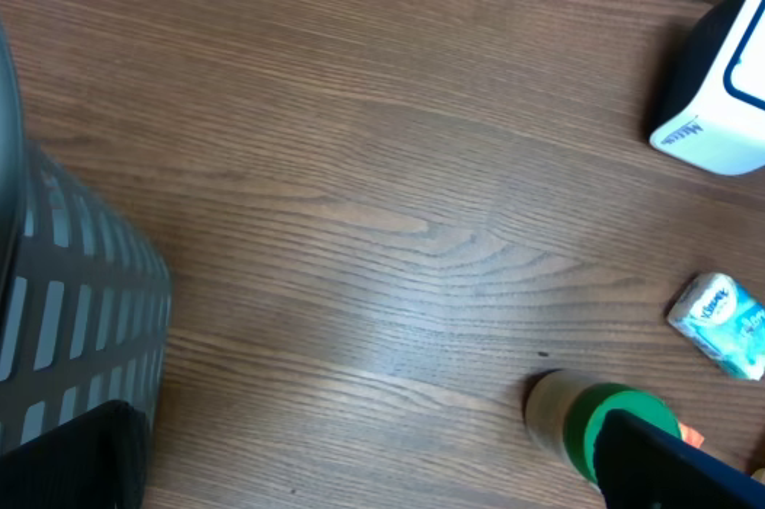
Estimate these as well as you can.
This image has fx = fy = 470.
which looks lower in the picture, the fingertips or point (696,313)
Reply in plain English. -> In the picture, the fingertips appear lower than point (696,313).
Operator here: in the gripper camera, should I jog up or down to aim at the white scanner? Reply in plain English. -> Move up in the image.
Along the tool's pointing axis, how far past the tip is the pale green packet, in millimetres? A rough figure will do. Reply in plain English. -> 238 mm forward.
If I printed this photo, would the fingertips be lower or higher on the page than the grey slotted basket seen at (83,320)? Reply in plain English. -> In the photo, the fingertips appear lower than the grey slotted basket seen at (83,320).
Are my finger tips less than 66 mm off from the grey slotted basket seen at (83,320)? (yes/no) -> No.
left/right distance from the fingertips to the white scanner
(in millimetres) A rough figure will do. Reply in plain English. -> Approximately 273 mm right.
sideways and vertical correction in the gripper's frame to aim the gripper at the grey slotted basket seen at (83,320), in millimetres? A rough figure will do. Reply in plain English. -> Move the gripper 105 mm left and 23 mm down.
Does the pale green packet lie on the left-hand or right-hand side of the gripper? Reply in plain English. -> Hmm, right.
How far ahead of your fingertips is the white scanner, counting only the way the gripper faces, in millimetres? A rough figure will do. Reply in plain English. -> 285 mm or so.
